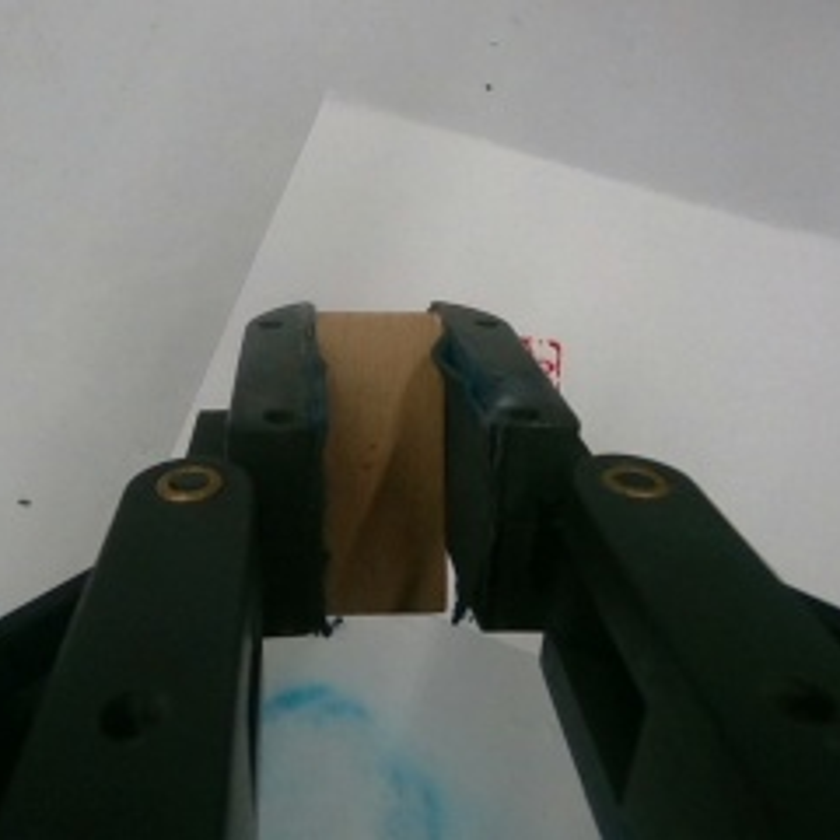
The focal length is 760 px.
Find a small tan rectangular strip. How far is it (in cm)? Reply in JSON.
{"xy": [386, 397], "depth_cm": 10.2}
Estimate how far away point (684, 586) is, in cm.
6.4
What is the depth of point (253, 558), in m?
0.073
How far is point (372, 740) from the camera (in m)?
0.158
